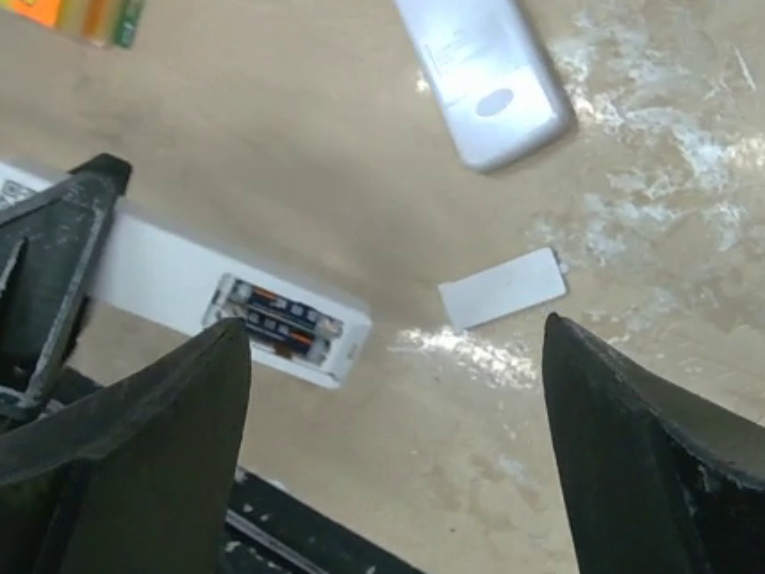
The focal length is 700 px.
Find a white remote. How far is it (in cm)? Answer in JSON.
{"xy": [505, 107], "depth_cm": 32.4}
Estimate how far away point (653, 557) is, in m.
0.08
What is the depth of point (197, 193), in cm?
43.2
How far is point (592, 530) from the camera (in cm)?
10.9
